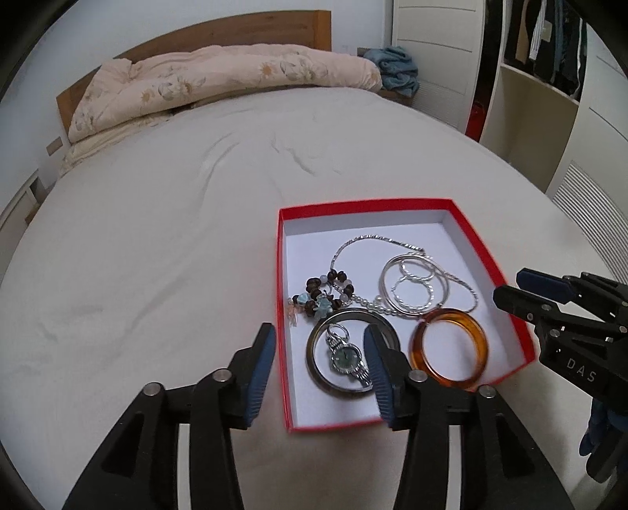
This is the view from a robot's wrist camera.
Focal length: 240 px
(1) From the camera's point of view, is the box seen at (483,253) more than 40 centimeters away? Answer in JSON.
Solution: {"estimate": false}
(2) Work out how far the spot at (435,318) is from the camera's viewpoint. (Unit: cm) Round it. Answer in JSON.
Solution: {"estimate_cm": 20}
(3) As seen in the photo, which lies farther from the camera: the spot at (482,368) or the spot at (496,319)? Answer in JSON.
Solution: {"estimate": "spot at (496,319)"}
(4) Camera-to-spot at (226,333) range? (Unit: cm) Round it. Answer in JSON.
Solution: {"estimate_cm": 20}
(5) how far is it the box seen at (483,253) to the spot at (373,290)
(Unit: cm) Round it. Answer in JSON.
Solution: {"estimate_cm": 12}
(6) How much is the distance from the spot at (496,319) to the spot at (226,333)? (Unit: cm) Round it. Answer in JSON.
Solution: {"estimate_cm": 26}
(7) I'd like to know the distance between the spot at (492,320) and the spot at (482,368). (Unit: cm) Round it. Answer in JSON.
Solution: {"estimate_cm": 6}
